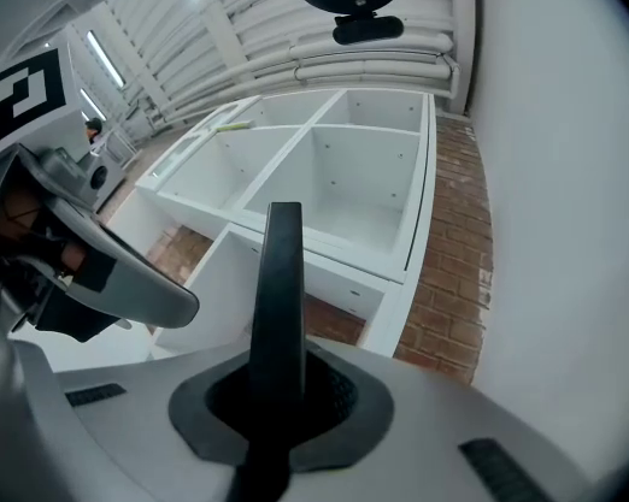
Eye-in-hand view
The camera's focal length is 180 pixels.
Tell me which of the point at (193, 90) and the point at (413, 117) sits nearer to the lens. Return JSON. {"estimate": "point at (413, 117)"}
i need the depth for the point at (415, 303)
(Unit: centimeters) Return JSON. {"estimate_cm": 45.9}
What is the distance between the camera and the point at (166, 261) (centimeters)? Return JSON. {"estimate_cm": 69.0}
Who is nearer to the camera, the point at (325, 325) or the point at (301, 96)? Return JSON. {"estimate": "point at (325, 325)"}
Work out how far the point at (170, 317) is from the camera's viewpoint. (Unit: centimeters) Return JSON. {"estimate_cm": 8.7}
